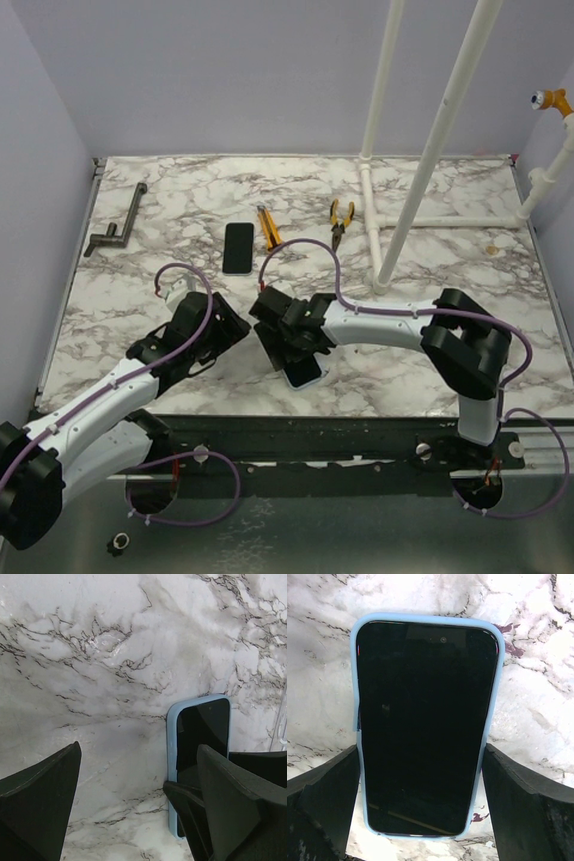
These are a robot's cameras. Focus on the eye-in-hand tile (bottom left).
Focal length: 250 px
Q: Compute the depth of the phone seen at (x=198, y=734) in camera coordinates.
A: 9.3 inches
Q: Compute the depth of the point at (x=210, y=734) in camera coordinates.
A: 9.7 inches
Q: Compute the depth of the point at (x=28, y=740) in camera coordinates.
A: 6.6 inches
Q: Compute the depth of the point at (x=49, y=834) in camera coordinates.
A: 4.1 inches
